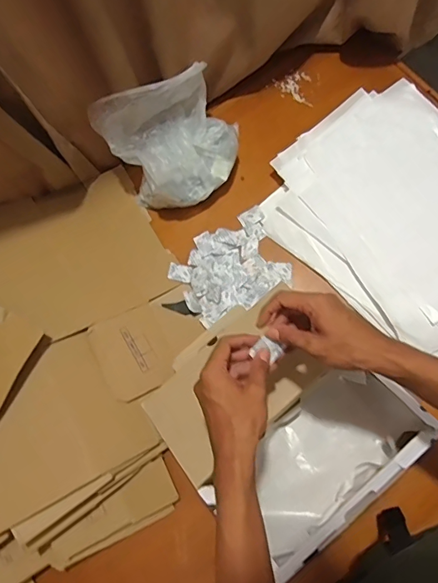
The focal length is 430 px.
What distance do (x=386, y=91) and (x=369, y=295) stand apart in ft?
1.21

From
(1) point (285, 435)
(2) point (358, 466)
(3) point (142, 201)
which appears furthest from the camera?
(3) point (142, 201)

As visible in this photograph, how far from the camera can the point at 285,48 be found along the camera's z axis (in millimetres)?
823

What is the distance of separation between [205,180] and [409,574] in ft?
1.94

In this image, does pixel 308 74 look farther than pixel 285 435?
Yes

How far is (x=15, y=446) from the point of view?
0.60 metres

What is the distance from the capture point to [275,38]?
725 mm

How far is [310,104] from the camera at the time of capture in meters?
0.80

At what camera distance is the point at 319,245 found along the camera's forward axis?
701mm

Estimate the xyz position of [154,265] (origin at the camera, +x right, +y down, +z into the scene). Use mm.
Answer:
(-125, -51, 832)

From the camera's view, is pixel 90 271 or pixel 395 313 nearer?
pixel 395 313

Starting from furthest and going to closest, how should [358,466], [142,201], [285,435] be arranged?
[142,201], [285,435], [358,466]

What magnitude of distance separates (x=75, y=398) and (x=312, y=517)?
0.38 meters

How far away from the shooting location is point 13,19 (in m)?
0.48

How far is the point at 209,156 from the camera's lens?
716 millimetres

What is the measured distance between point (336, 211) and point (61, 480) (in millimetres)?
581

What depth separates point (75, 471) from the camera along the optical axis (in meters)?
0.61

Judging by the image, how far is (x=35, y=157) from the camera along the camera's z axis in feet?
2.03

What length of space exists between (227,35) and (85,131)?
276 mm

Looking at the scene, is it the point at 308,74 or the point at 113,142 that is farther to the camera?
the point at 308,74

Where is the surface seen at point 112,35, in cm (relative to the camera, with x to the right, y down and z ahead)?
(-14.1, -33.8, 56.6)

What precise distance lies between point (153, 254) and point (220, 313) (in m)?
0.22

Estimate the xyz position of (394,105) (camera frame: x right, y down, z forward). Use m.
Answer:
(0.303, -0.320, 0.738)
